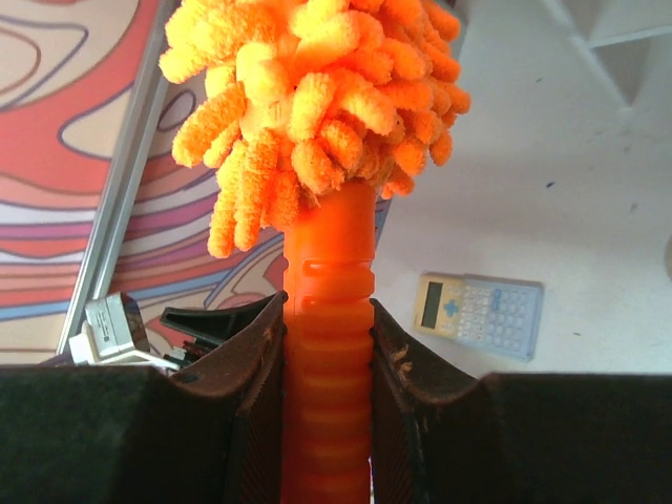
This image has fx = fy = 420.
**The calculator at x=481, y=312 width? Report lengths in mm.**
roughly 83 mm

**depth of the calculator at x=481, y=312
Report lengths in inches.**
roughly 19.1 in

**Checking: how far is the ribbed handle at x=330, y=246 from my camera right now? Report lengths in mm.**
roughly 103 mm

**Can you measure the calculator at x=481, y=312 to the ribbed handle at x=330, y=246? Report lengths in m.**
roughly 0.423 m

